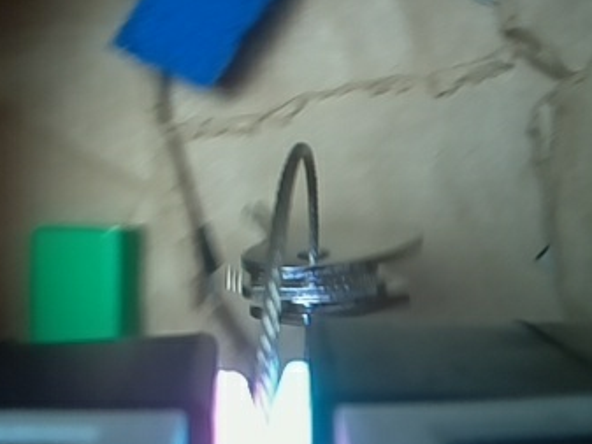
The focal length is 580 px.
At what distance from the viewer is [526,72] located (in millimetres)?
163

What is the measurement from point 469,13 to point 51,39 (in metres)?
0.126

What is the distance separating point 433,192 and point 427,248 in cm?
1.6

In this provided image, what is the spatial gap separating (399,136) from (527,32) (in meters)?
0.045

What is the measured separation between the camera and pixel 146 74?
0.558 feet

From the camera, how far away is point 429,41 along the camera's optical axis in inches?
6.51

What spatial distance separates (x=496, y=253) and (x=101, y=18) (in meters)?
0.136

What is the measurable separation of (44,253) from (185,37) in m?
0.074

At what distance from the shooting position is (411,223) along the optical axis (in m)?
0.171

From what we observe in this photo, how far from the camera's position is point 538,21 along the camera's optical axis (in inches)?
6.30

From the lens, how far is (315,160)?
17.2 centimetres

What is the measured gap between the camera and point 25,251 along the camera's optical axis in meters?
0.178

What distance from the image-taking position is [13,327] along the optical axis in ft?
0.597

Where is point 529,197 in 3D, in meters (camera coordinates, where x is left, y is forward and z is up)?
(-0.065, 0.167, 0.007)

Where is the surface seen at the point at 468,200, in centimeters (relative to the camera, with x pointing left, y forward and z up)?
(-4.9, 16.9, 0.6)

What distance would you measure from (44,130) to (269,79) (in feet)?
0.238

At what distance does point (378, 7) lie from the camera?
0.165 m

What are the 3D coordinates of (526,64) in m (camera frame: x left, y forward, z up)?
(-0.064, 0.162, 0.044)
